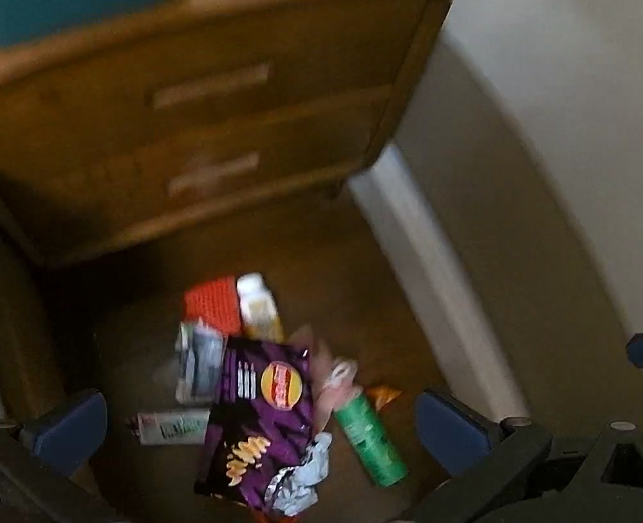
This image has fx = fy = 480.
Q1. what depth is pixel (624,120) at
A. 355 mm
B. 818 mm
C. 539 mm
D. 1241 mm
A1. A.

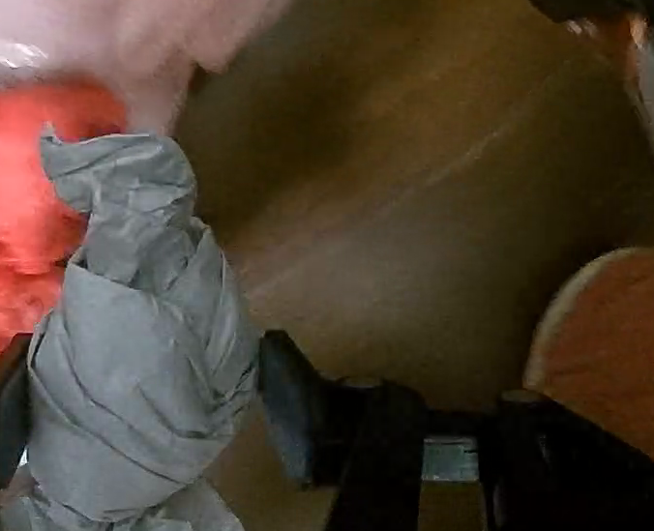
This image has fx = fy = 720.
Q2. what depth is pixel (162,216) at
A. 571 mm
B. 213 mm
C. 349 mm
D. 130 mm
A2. D.

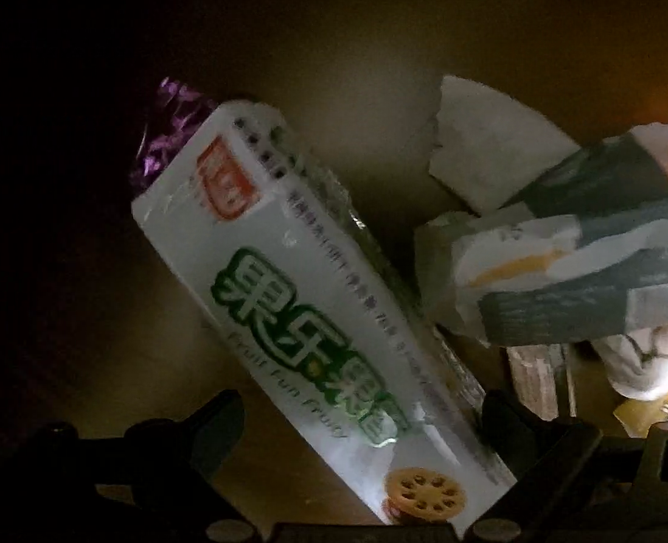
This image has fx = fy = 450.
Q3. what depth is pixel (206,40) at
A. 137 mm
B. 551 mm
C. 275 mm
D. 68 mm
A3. A.

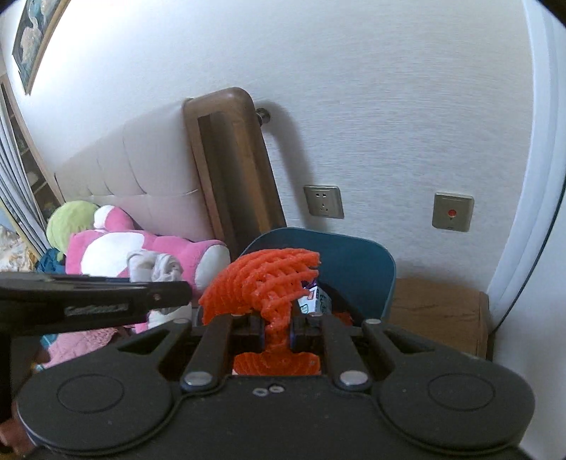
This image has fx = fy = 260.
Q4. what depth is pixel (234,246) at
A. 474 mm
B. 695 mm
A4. B.

